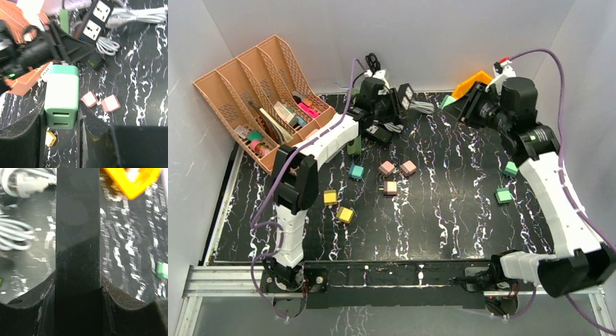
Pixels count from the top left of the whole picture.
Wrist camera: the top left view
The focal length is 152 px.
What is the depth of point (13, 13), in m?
0.695
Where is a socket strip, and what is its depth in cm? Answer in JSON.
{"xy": [95, 19], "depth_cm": 42.5}
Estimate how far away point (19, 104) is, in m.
0.757
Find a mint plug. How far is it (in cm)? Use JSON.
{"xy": [61, 91], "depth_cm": 12.4}
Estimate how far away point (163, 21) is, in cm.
43.8
